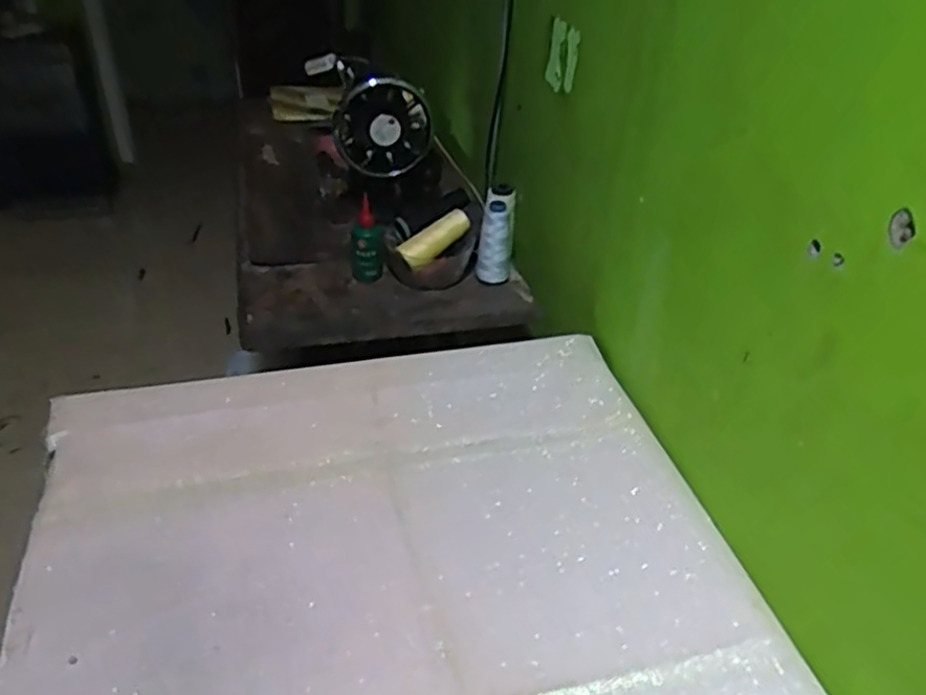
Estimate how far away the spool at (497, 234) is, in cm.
101.8
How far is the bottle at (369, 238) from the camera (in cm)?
99.3
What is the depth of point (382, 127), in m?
0.992
